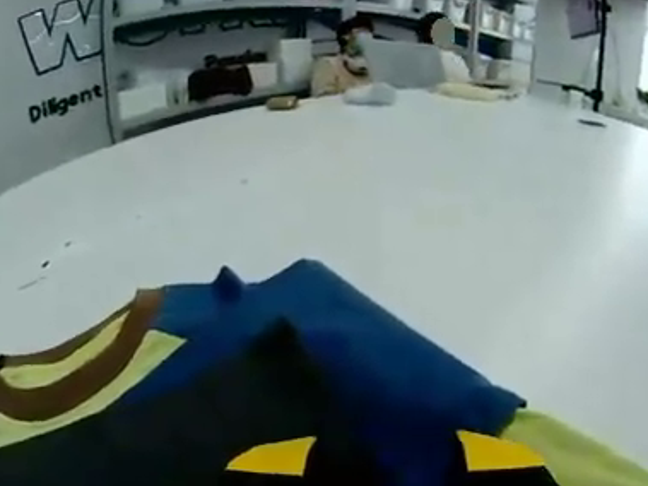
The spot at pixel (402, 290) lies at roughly 8 inches from the camera.
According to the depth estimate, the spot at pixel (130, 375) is 6 inches from the camera.
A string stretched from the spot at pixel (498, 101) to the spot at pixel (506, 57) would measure 142 inches.
